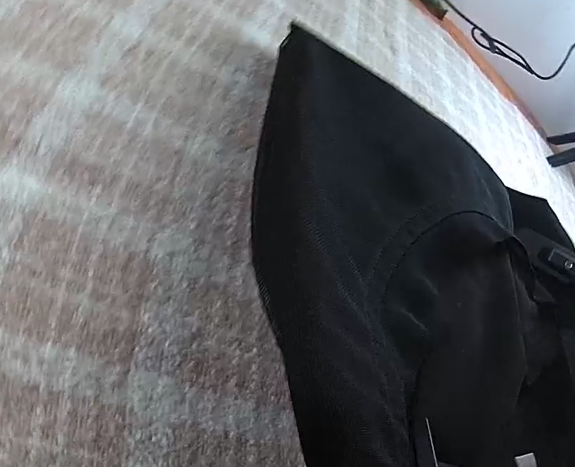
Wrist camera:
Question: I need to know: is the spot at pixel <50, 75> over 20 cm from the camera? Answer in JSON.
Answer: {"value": false}

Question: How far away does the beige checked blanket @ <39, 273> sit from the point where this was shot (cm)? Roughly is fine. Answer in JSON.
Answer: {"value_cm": 10}

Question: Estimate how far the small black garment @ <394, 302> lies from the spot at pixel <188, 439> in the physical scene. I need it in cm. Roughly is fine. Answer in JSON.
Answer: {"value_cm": 8}

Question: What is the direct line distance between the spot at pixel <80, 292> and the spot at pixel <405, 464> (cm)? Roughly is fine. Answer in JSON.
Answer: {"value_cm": 9}

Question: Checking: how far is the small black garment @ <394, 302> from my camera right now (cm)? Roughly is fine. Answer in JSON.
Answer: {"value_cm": 15}

